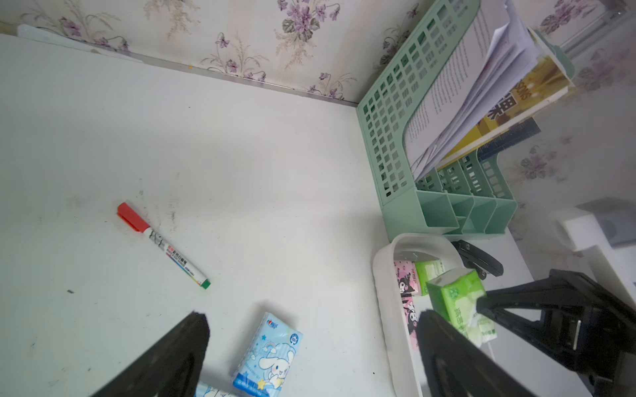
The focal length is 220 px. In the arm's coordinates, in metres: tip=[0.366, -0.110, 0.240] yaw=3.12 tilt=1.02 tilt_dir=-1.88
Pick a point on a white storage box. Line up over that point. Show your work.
White storage box: at (414, 247)
Spot straight below the gripper: (239, 322)
Offset right in the image ≈ 0.284 m
Offset up in the image ≈ 0.111 m
Image right, in the arm's axes = (cos(yaw), sin(yaw)) = (cos(3.12), sin(3.12)) = (-1.000, 0.022)
Image up, in the arm's axes = (-sin(yaw), cos(yaw)) = (-0.022, -1.000)
Move = offset right × image right + offset up × image up = 0.284 × (-1.000, 0.022) + 0.111 × (-0.022, -1.000) = (-0.286, -0.105) m
New position = tip + move = (0.366, -0.110) + (-0.286, -0.105) = (0.080, -0.215) m
Length of the move = √((-0.286)² + (-0.105)²) = 0.305 m
Lined up before the move (within 0.02 m)? 0.305 ≥ 0.02, so no
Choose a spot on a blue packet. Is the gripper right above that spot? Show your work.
Blue packet: at (263, 368)
Spot straight below the gripper: (239, 322)
Offset right in the image ≈ 0.030 m
Offset up in the image ≈ -0.043 m
Image right, in the arm's axes = (cos(yaw), sin(yaw)) = (cos(3.12), sin(3.12)) = (-1.000, 0.022)
Image up, in the arm's axes = (-sin(yaw), cos(yaw)) = (-0.022, -1.000)
Move = offset right × image right + offset up × image up = 0.030 × (-1.000, 0.022) + (-0.043) × (-0.022, -1.000) = (-0.029, 0.044) m
New position = tip + move = (0.366, -0.110) + (-0.029, 0.044) = (0.337, -0.066) m
Length of the move = √((-0.029)² + 0.044²) = 0.053 m
Lined up (within 0.02 m)? 0.053 ≥ 0.02, so no
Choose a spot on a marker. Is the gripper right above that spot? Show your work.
Marker: at (127, 212)
Spot straight below the gripper: (239, 322)
Offset right in the image ≈ -0.150 m
Offset up in the image ≈ 0.113 m
Image right, in the arm's axes = (cos(yaw), sin(yaw)) = (cos(3.12), sin(3.12)) = (-1.000, 0.022)
Image up, in the arm's axes = (-sin(yaw), cos(yaw)) = (-0.022, -1.000)
Move = offset right × image right + offset up × image up = -0.150 × (-1.000, 0.022) + 0.113 × (-0.022, -1.000) = (0.148, -0.116) m
New position = tip + move = (0.366, -0.110) + (0.148, -0.116) = (0.514, -0.226) m
Length of the move = √(0.148² + (-0.116)²) = 0.188 m
Lined up (within 0.02 m)? 0.188 ≥ 0.02, so no
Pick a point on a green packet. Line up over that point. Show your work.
Green packet: at (455, 290)
Spot straight below the gripper: (239, 322)
Offset right in the image ≈ 0.195 m
Offset up in the image ≈ 0.027 m
Image right, in the arm's axes = (cos(yaw), sin(yaw)) = (cos(3.12), sin(3.12)) = (-1.000, 0.022)
Image up, in the arm's axes = (-sin(yaw), cos(yaw)) = (-0.022, -1.000)
Move = offset right × image right + offset up × image up = 0.195 × (-1.000, 0.022) + 0.027 × (-0.022, -1.000) = (-0.196, -0.023) m
New position = tip + move = (0.366, -0.110) + (-0.196, -0.023) = (0.170, -0.133) m
Length of the move = √((-0.196)² + (-0.023)²) = 0.197 m
Lined up before the move (within 0.02 m)? 0.197 ≥ 0.02, so no
